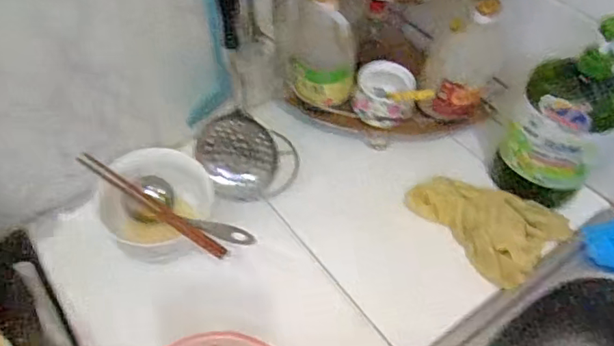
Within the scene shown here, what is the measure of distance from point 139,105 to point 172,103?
49 millimetres

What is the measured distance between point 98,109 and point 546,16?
59.3 cm

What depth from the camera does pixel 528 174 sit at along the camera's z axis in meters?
0.767

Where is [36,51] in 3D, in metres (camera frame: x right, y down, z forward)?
(-0.313, -0.140, 0.598)

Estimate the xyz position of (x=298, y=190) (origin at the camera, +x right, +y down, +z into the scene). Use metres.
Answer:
(-0.015, 0.026, 0.837)

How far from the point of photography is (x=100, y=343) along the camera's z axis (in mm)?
667

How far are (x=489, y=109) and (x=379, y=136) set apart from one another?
0.167 meters

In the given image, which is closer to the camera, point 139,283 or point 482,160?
point 139,283

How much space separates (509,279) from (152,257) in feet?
1.450

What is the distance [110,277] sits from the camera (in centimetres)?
68.3

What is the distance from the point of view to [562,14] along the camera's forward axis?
72.4 centimetres

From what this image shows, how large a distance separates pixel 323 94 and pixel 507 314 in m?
0.370

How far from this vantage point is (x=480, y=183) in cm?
84.2

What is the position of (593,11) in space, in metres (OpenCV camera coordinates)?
(0.345, -0.197, 0.698)

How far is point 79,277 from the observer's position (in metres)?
0.673

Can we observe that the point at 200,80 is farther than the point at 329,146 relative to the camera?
No

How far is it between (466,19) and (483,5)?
0.140 ft

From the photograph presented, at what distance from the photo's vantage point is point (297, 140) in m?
0.832

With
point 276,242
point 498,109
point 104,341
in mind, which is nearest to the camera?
point 104,341

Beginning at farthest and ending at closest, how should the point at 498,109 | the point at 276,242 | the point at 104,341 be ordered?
1. the point at 498,109
2. the point at 276,242
3. the point at 104,341

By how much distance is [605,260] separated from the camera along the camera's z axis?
2.460ft

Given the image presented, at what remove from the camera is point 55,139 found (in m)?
0.706
